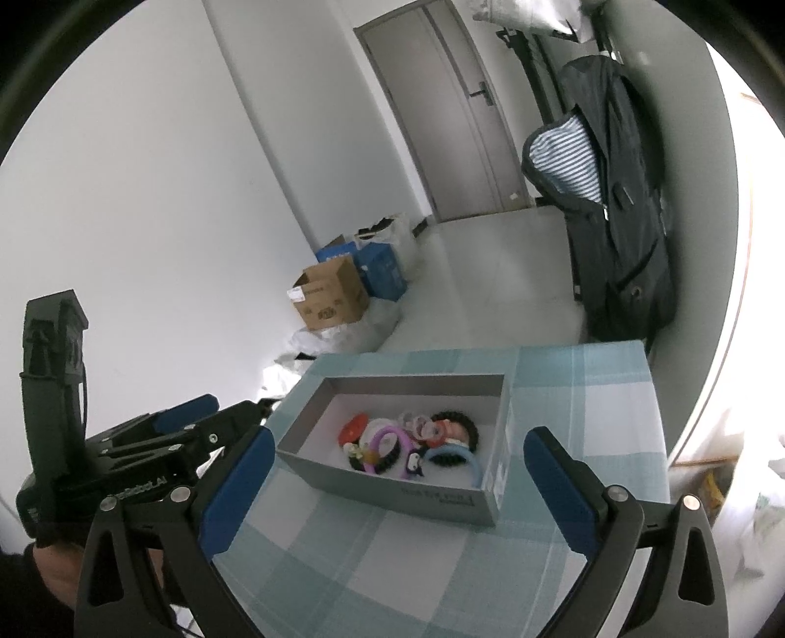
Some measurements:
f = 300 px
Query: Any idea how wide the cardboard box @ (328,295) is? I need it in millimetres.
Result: About 290 mm, judging by the image.
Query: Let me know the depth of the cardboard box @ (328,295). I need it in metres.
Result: I'd estimate 1.148 m.
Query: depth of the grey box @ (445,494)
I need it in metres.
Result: 0.160 m.
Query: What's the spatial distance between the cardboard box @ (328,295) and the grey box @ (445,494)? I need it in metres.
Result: I get 1.068 m.
